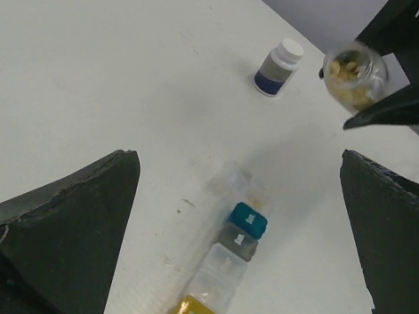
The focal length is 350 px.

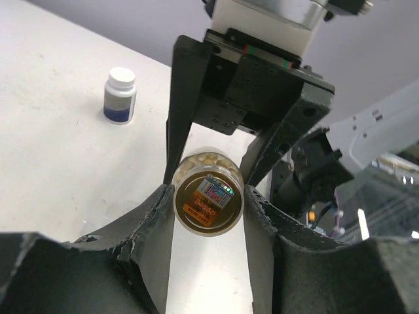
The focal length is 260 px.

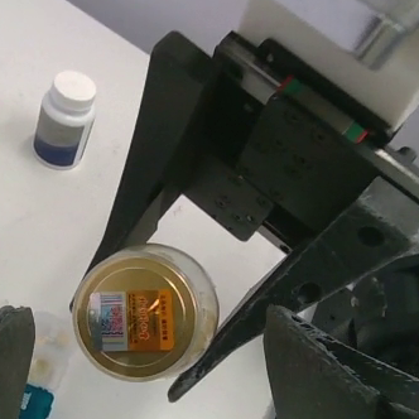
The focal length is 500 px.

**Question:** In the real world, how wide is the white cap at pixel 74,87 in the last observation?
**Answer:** That'd be about 1.6 inches.

